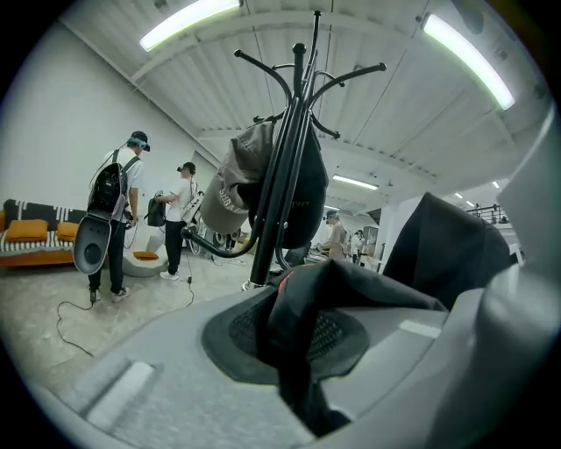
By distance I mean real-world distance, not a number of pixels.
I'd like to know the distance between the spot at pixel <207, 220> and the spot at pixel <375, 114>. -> 238 centimetres
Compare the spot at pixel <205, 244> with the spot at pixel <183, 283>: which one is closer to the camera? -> the spot at pixel <205, 244>
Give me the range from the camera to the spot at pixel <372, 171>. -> 270 centimetres
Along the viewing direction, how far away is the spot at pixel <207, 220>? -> 29 centimetres
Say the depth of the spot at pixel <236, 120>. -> 213 centimetres
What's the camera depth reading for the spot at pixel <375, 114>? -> 131 centimetres
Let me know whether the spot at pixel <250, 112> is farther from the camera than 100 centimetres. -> yes
